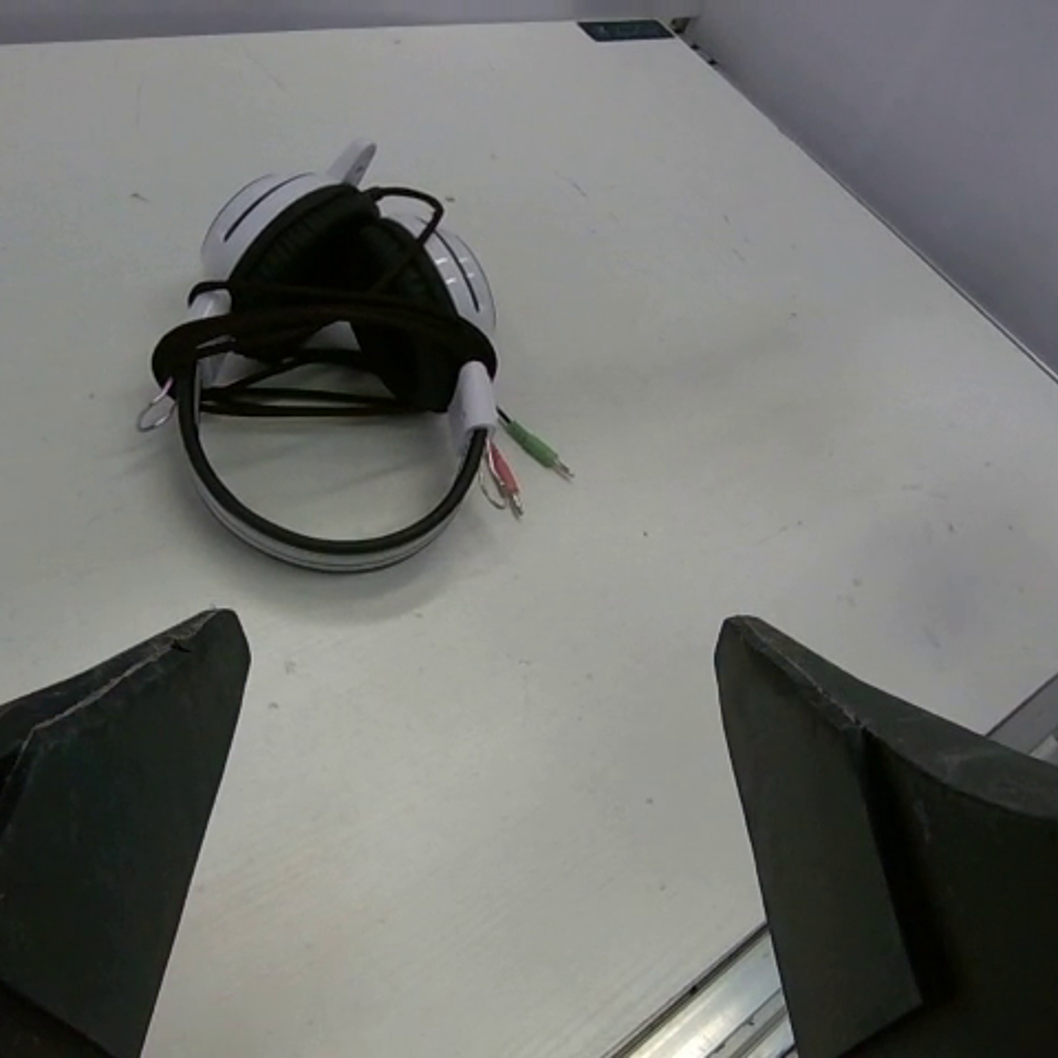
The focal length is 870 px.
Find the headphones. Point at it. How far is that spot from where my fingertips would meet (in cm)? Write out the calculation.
Where the fingertips would meet: pixel (477, 634), depth ≈ 14.9 cm
Headphones: pixel (307, 254), depth ≈ 41.3 cm
Forward = object depth - fingertip depth = 41.3 - 14.9 = 26.4 cm
Right of the fingertips ≈ -9.1 cm
Down from the fingertips ≈ -15.2 cm
Total distance = sqrt(forward^2 + right^2 + down^2) = sqrt(26.4^2 + (-9.1)^2 + (-15.2)^2) = 31.8 cm
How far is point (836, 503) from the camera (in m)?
0.543
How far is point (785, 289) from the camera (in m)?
0.662
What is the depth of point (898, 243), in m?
0.747
